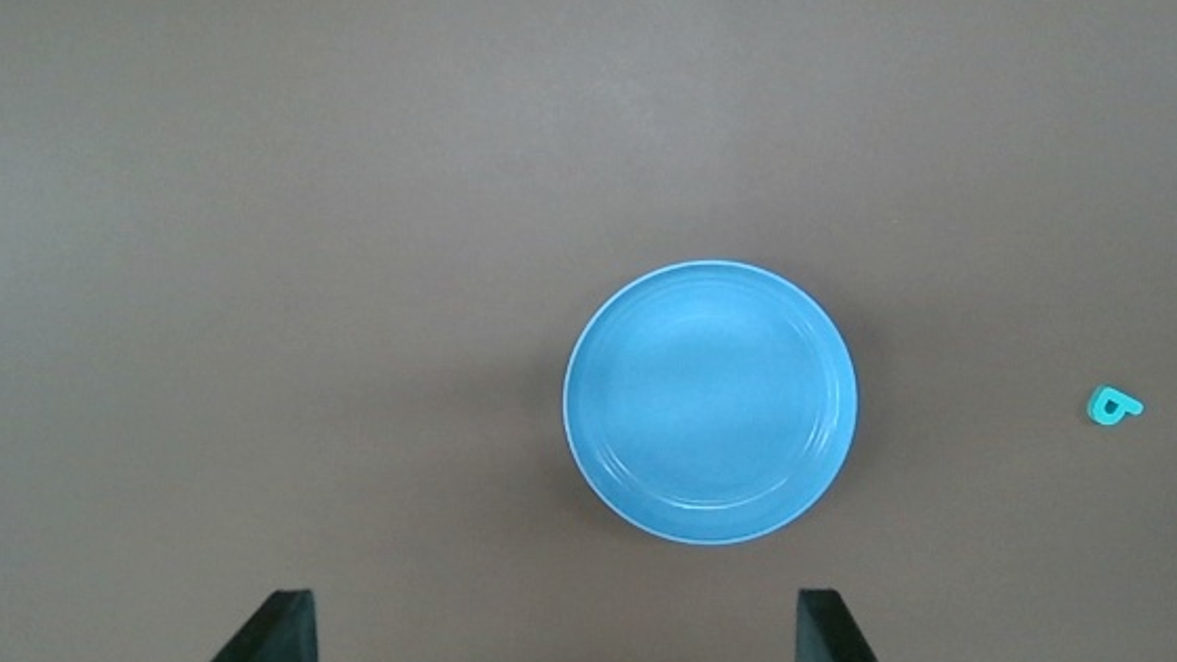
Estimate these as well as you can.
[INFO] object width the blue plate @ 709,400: 0.19 meters
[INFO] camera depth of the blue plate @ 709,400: 0.57 meters
